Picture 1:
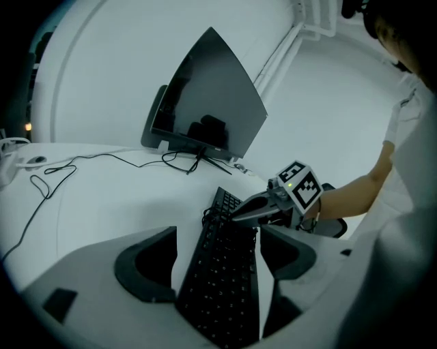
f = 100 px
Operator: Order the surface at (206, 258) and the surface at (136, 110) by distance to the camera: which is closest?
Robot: The surface at (206, 258)
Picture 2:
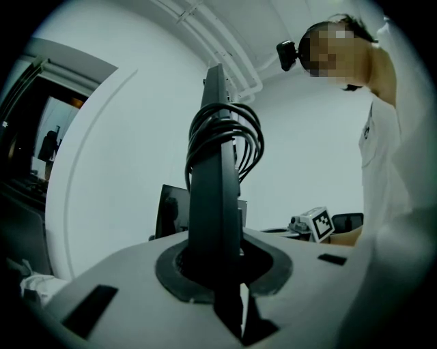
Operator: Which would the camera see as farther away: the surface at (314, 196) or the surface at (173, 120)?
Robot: The surface at (314, 196)
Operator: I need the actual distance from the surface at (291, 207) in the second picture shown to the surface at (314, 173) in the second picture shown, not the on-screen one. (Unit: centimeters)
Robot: 41.9 cm
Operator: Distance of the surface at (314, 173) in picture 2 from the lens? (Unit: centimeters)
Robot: 81.8 cm
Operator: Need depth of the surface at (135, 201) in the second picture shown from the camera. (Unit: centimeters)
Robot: 39.6 cm
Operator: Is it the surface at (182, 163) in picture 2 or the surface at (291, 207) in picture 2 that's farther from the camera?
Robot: The surface at (291, 207) in picture 2
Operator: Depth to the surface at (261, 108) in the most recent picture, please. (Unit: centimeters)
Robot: 136.5 cm
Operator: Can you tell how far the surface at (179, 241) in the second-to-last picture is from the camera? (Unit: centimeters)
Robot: 15.9 cm
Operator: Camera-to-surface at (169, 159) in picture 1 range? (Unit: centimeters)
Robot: 40.0 cm
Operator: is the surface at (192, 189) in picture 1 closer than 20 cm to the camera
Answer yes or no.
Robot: No
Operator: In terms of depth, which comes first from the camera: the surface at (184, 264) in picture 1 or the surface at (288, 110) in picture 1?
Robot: The surface at (184, 264) in picture 1
